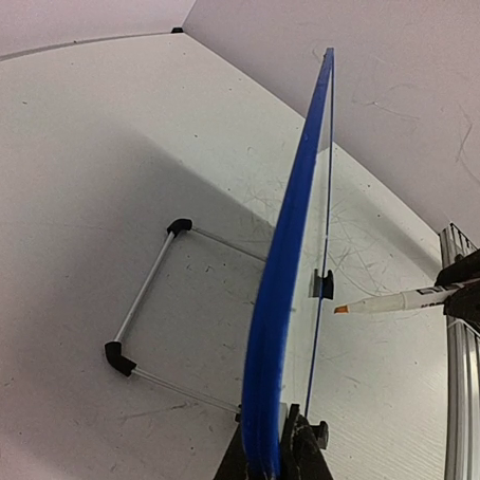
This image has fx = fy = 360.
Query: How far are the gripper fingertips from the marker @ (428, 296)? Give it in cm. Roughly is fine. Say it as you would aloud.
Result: Eleven centimetres.
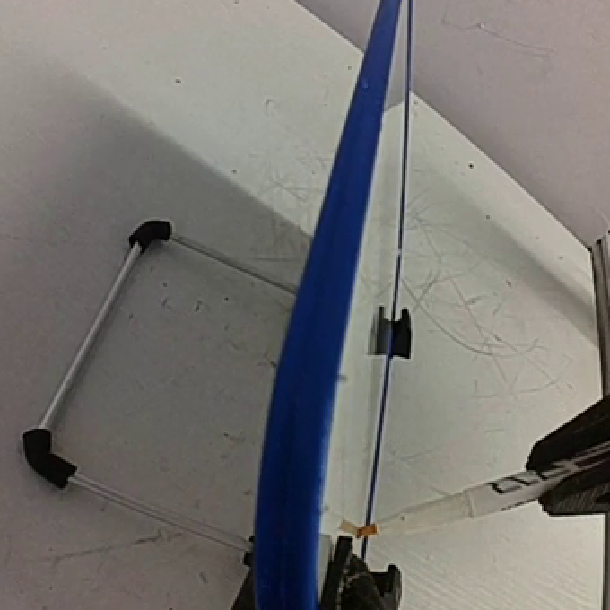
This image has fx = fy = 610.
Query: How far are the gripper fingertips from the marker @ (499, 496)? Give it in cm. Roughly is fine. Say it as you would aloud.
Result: Ten centimetres.
